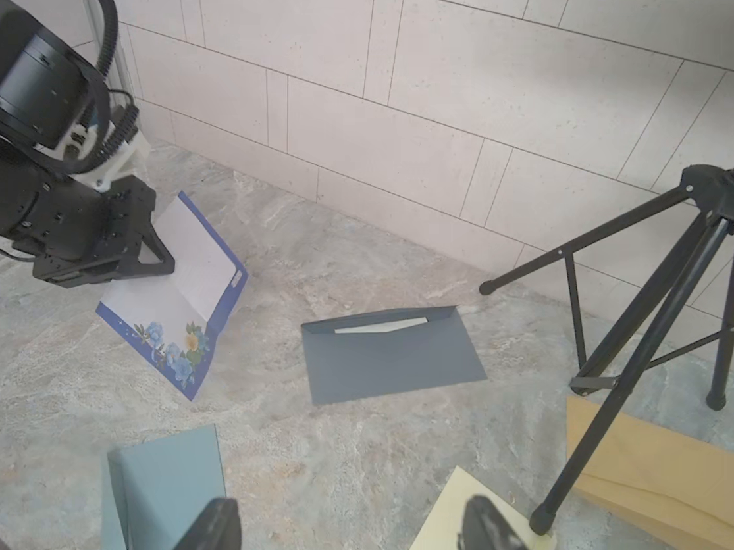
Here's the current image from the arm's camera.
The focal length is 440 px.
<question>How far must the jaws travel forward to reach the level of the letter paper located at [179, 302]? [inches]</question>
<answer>Estimated 10.5 inches.</answer>
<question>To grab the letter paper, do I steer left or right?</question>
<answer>Looks like left.</answer>
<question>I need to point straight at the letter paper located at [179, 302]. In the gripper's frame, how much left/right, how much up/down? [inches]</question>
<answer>You'd move 5.8 inches to the left and 4.4 inches down.</answer>
